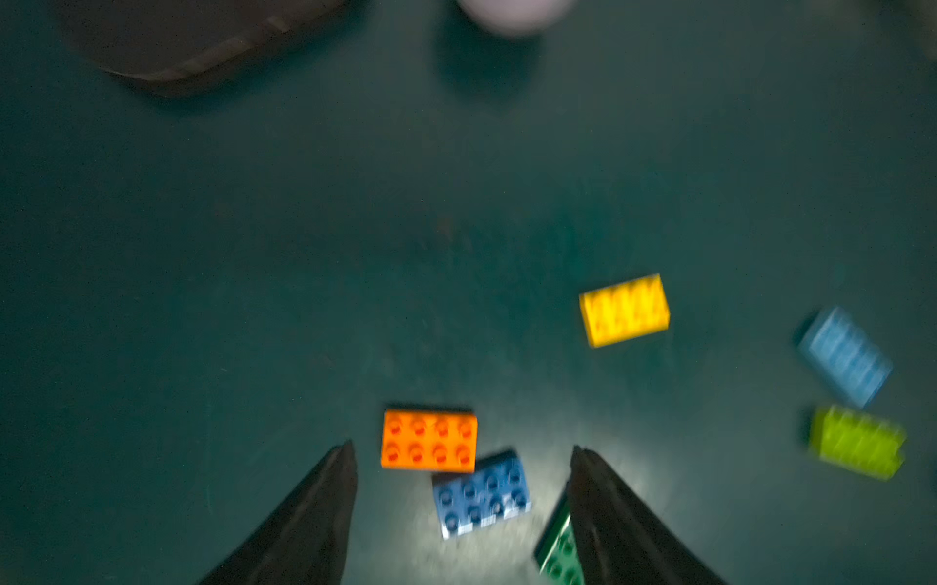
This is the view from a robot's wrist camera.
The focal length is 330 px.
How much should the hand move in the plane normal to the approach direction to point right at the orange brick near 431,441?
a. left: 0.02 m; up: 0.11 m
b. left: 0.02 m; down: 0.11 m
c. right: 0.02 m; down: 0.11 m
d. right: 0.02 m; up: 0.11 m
b

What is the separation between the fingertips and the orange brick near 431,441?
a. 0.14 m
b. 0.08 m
a

